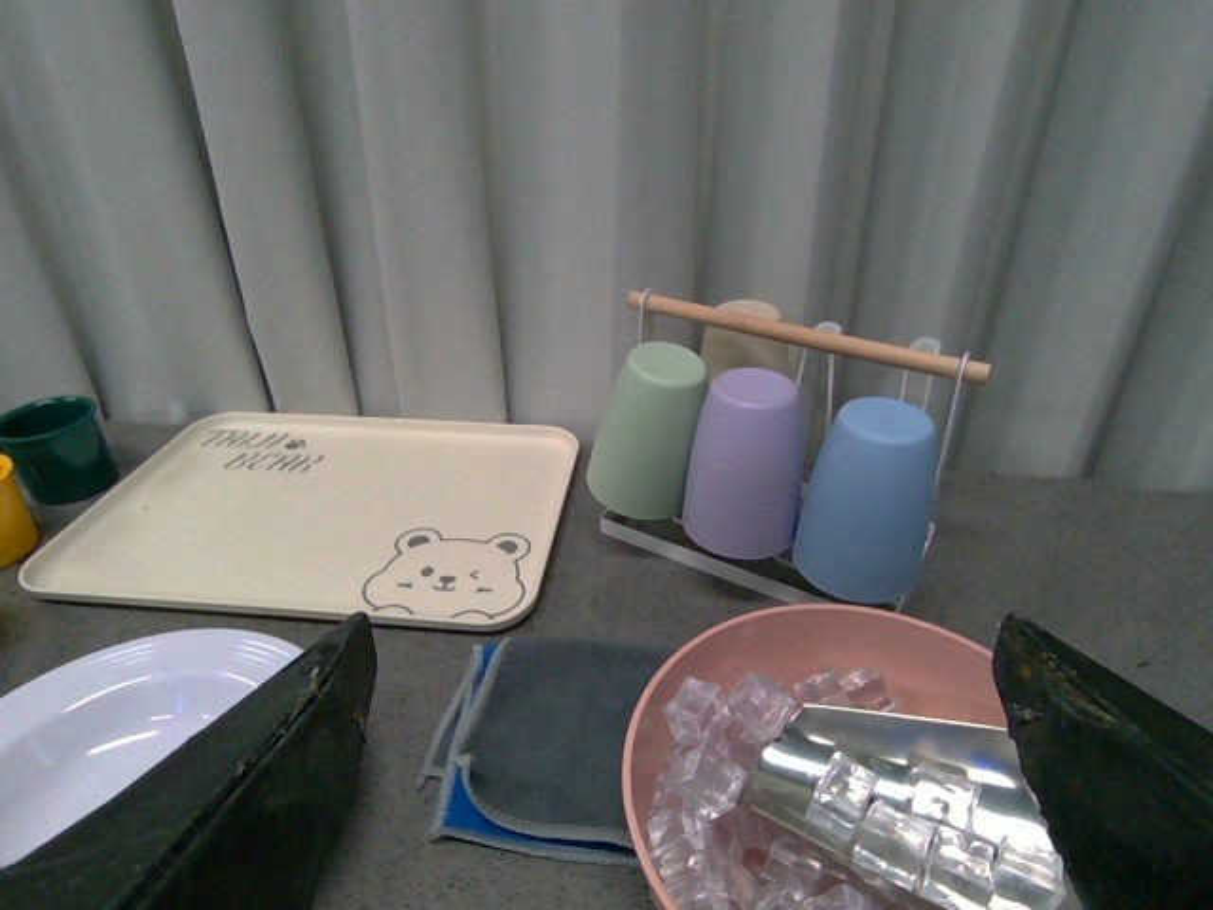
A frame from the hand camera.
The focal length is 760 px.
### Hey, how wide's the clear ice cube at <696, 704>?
20 mm

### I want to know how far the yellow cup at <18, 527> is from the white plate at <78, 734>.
246 mm

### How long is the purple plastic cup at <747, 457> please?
121 mm

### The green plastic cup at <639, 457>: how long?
123 mm

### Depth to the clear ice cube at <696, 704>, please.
348 mm

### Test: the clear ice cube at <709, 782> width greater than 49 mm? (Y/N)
N

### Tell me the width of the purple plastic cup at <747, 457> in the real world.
70 mm

